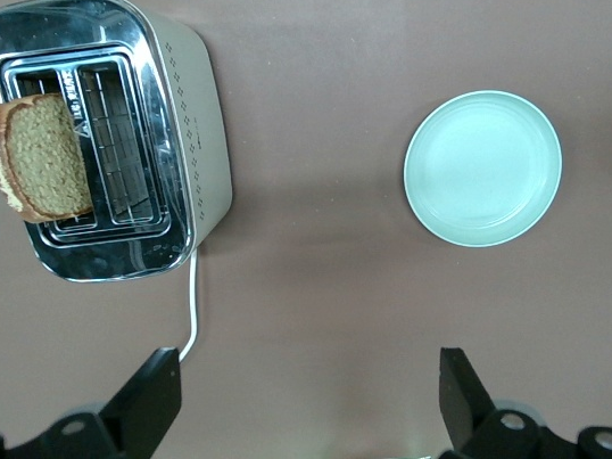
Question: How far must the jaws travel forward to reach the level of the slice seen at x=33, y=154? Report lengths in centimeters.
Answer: 19.5 centimeters

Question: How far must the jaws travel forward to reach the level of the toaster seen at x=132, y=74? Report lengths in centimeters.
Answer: 21.1 centimeters

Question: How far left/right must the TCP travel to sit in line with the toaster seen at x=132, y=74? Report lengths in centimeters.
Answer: 16.1 centimeters left

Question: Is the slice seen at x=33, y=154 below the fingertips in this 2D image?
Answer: no

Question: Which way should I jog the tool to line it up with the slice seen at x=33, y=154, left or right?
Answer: left

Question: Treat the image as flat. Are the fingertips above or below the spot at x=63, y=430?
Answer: above

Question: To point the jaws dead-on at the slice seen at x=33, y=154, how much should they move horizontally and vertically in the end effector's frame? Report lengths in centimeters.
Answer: 23.7 centimeters left, 7.5 centimeters up

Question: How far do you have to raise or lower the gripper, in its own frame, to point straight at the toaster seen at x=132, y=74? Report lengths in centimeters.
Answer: 14.0 centimeters up

